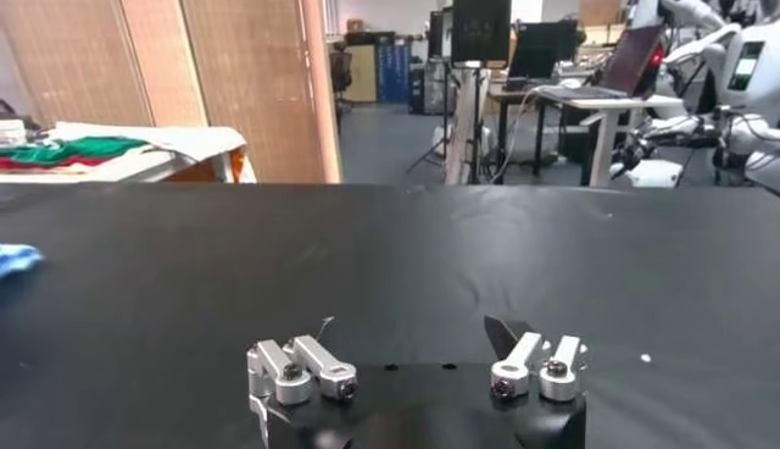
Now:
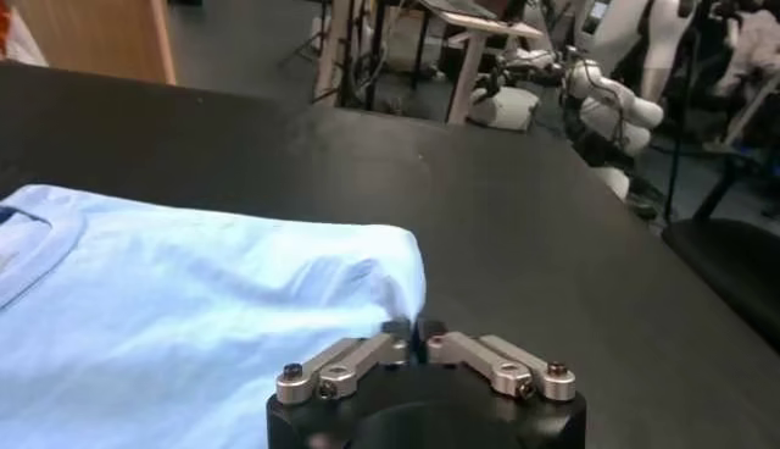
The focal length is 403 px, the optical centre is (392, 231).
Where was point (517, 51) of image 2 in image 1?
[652, 122]
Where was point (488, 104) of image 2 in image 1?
[624, 178]
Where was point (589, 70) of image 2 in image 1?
[751, 124]
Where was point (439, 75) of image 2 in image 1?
[560, 159]
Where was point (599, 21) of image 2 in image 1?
[749, 76]
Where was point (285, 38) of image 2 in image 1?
[411, 148]
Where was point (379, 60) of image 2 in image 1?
[506, 153]
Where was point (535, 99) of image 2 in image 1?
[677, 167]
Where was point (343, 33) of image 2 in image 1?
[469, 134]
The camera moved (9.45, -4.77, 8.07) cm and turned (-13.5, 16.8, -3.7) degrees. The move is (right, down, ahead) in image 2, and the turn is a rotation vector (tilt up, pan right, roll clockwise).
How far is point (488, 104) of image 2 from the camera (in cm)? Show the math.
Match in image 1: (624, 178)
Lens distortion: small
Without the rotation = (624, 178) rotated by (13.5, -16.8, 3.7) degrees = (499, 99)
Shift in x = 499 − 488 = 11 px
Pixels from centre = 499 − 392 = 107 px
Depth = (focal length × move right − pixels from centre × move ahead) ÷ shift = (403 × 9.45 − 107 × 8.07) ÷ 11 = (3808.35 − 863.49) ÷ 11 = 2944.86 ÷ 11 = 267.7 cm
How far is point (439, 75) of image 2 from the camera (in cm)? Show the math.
Match in image 1: (560, 159)
Lens distortion: small
Without the rotation = (560, 159) rotated by (13.5, -16.8, 3.7) degrees = (447, 72)
Shift in x = 447 − 439 = 8 px, too small to triangulate
Depth by eye ≈ 359.0 cm
